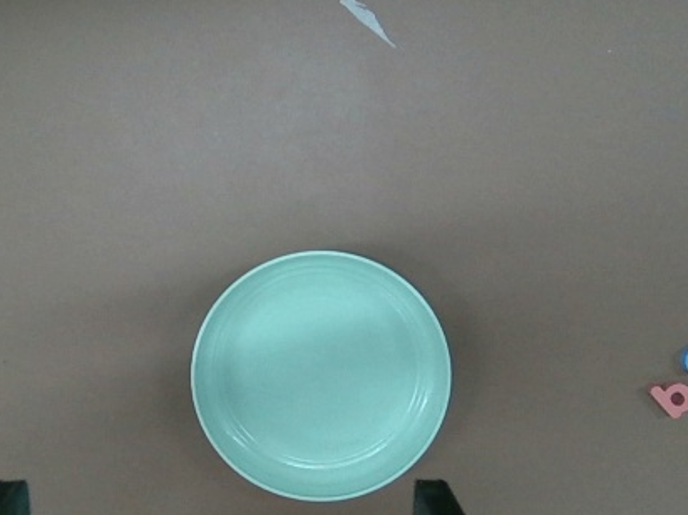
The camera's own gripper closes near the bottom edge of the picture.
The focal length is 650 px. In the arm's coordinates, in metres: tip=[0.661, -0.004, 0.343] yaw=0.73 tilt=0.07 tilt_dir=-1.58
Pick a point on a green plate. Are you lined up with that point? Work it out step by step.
Green plate: pixel (323, 377)
Where the gripper would land: (271, 272)
Gap right in the image ≈ 0.040 m
Gap up in the image ≈ -0.088 m
Image right, in the arm's axes = (cos(yaw), sin(yaw)) = (cos(0.73), sin(0.73)) = (0.745, 0.667)
Image up, in the arm's axes = (-sin(yaw), cos(yaw)) = (-0.667, 0.745)
Move = gap right · image right + gap up · image up = 0.040 · (0.745, 0.667) + (-0.088) · (-0.667, 0.745) = (0.088, -0.039) m
Target = tip + move = (0.661, -0.004) + (0.088, -0.039) = (0.749, -0.043) m
Distance to move = √(0.088² + (-0.039)²) = 0.096 m
Lined up (within 0.02 m)? 0.096 ≥ 0.02, so no
